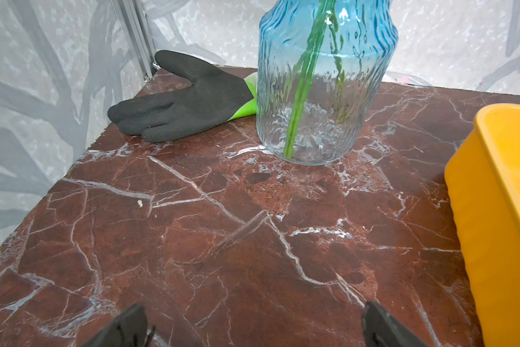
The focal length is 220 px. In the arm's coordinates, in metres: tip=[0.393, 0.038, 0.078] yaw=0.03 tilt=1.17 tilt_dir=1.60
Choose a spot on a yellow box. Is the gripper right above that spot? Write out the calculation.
Yellow box: at (504, 171)
Where the gripper would land: (252, 339)
Offset right in the image ≈ 0.179 m
Offset up in the image ≈ 0.086 m
Image right, in the arm's axes = (cos(yaw), sin(yaw)) = (cos(0.03), sin(0.03)) = (1.000, 0.030)
Image up, in the arm's axes = (-sin(yaw), cos(yaw)) = (-0.030, 1.000)
Move = offset right · image right + offset up · image up = 0.179 · (1.000, 0.030) + 0.086 · (-0.030, 1.000) = (0.176, 0.091) m
Goal = tip + move = (0.393, 0.038) + (0.176, 0.091) = (0.569, 0.129) m
Distance to move = √(0.176² + 0.091²) = 0.198 m
Lined up (within 0.02 m)? 0.198 ≥ 0.02, so no
